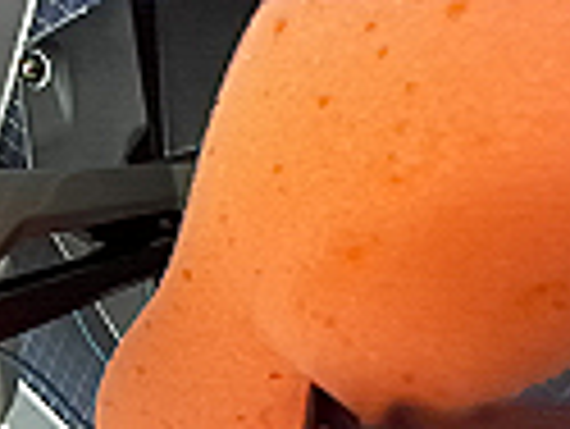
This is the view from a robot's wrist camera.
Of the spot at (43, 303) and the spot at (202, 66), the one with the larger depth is the spot at (202, 66).
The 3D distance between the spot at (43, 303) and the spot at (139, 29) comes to 43.3 cm.
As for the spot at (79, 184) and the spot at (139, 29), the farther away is the spot at (139, 29).
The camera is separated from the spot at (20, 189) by 18.5 cm.
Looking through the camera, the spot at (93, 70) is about 53.2 cm away.
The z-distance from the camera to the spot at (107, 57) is 52.2 cm.
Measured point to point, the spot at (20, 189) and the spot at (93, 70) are 41.3 cm apart.
